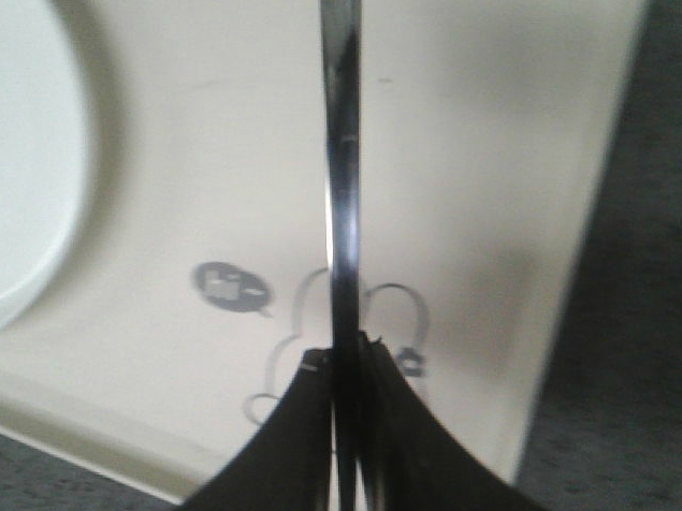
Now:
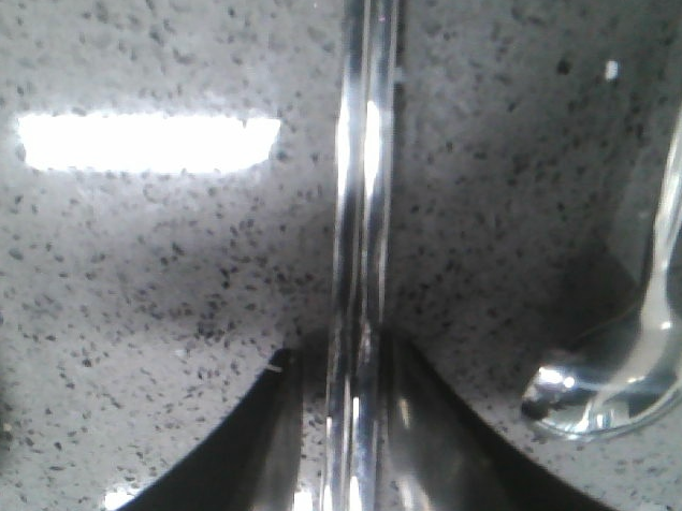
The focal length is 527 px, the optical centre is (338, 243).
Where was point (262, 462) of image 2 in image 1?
on the gripper
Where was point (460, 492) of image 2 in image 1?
on the gripper
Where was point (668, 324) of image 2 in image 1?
out of view
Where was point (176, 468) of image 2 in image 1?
on the gripper
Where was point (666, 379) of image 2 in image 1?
out of view
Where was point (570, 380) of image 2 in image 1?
out of view
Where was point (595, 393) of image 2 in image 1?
out of view
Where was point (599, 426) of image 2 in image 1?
out of view
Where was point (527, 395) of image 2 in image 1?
out of view
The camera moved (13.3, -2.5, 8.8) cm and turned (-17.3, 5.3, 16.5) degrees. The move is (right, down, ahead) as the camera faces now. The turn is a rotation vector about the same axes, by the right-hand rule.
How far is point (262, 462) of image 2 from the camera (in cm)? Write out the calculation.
Same point in image 1: it moves with the camera, so can't triangulate
Depth by eye ~ 7.3 cm
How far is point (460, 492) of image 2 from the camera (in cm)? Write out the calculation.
Same point in image 1: it moves with the camera, so can't triangulate
Depth by eye ~ 6.7 cm
